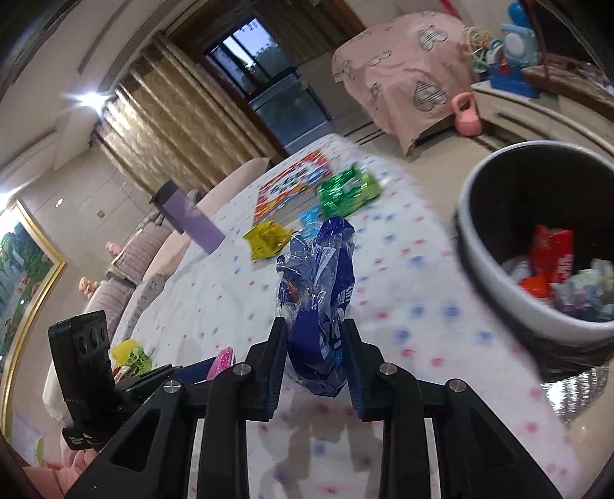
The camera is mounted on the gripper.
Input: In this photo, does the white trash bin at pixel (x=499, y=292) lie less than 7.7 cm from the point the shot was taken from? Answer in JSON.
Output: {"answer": false}
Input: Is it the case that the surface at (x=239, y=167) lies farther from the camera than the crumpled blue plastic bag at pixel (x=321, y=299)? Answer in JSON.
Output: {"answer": true}
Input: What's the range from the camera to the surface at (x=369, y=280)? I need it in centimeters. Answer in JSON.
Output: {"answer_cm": 20.8}
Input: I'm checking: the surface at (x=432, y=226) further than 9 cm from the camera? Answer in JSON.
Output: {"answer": true}
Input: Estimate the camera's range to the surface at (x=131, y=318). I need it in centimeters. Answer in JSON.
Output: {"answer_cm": 129.1}
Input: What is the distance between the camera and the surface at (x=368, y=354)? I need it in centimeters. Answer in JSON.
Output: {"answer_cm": 8.0}
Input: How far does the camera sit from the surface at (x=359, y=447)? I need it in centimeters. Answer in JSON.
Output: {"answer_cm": 11.8}
